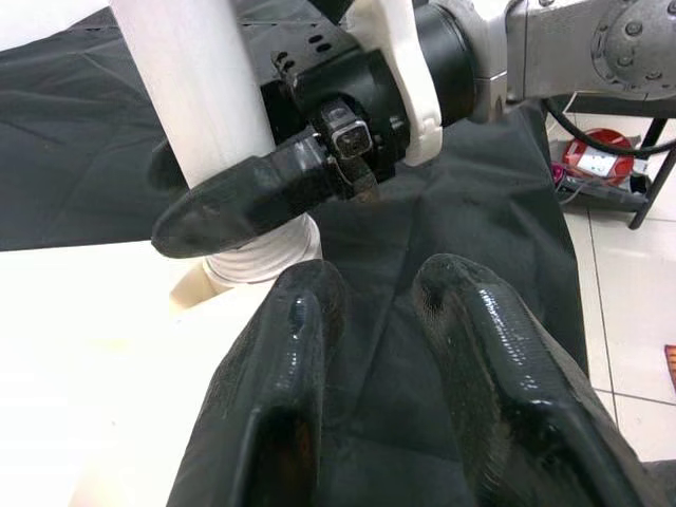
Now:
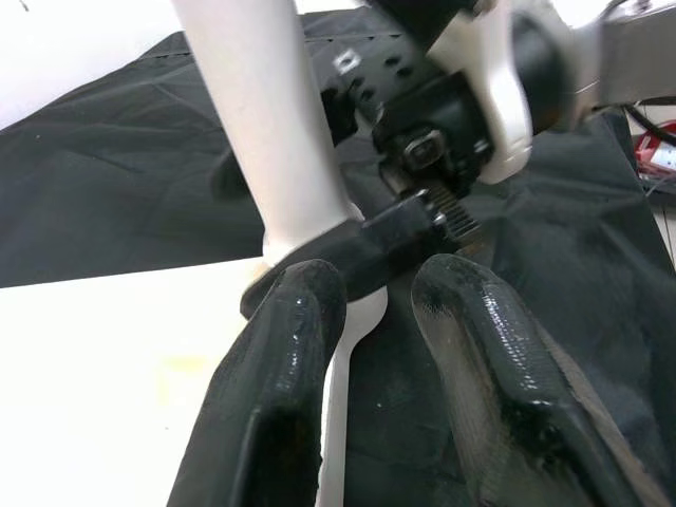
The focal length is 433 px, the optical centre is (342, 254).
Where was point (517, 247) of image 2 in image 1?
[433, 222]
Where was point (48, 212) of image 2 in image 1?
out of view
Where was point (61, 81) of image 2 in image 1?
out of view
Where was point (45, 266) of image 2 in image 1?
out of view
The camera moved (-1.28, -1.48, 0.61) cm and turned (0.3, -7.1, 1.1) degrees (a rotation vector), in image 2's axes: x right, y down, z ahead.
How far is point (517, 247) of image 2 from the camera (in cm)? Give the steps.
In image 1: (433, 222)
Lens distortion: small
Without the rotation = (433, 222) rotated by (-0.3, 7.1, -1.1) degrees = (490, 221)
Disparity in x = 490 - 517 = -27 px
Pixels from centre = 490 - 342 = 148 px
Depth = (focal length · move right - pixels from centre · move ahead) / disparity = (433 · (-1.28) - 148 · 0.61) / (-27) = (-554.24 - 90.28) / (-27) = -644.52 / (-27) = 23.9 cm
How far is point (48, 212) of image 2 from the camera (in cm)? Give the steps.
In image 1: out of view, so can't triangulate
Estimated depth ≈ 38.2 cm
